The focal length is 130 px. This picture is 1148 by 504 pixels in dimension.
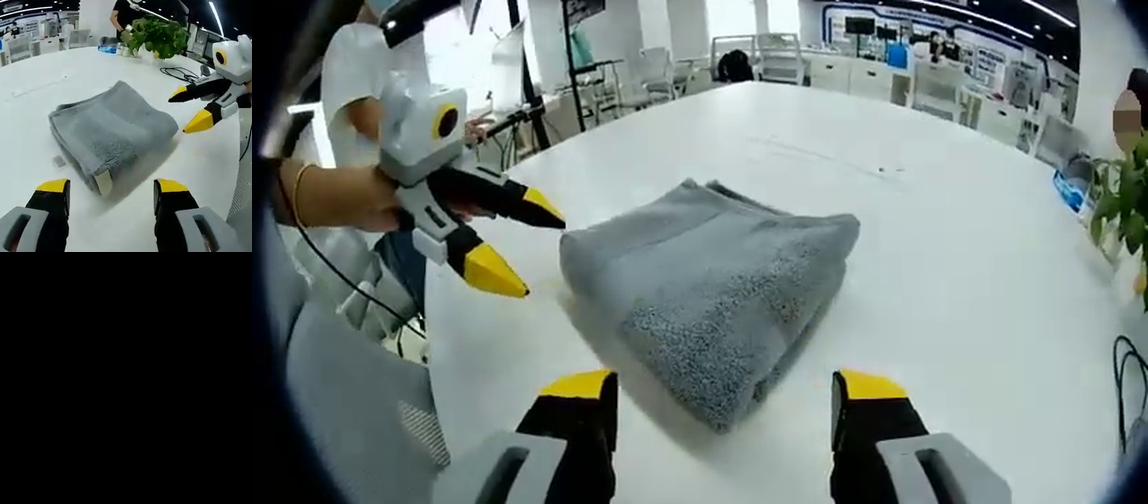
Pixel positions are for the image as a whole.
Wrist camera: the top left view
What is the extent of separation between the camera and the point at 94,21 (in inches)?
96.00

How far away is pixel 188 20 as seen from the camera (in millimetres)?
1391

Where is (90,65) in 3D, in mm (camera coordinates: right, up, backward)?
(-161, 279, -559)

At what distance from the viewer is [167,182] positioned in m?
0.10

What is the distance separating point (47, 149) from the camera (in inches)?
7.84

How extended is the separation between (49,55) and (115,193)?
913 millimetres

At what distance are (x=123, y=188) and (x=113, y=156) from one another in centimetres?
5.5

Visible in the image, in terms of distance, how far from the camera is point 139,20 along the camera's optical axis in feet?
2.02

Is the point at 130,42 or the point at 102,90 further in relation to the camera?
the point at 130,42

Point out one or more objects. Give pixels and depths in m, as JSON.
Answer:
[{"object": "grey towel", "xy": [112, 132], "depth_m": 0.192}, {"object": "green plant", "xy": [158, 34], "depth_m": 0.571}]

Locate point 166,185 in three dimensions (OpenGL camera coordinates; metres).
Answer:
(0.033, -0.047, -0.096)

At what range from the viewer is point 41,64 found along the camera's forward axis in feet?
1.78

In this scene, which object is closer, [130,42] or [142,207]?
[142,207]

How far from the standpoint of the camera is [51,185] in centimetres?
8.2

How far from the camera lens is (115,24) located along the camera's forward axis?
1338 mm

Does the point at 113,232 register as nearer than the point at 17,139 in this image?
Yes

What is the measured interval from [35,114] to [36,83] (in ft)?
0.66

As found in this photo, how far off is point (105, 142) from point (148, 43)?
0.64 metres
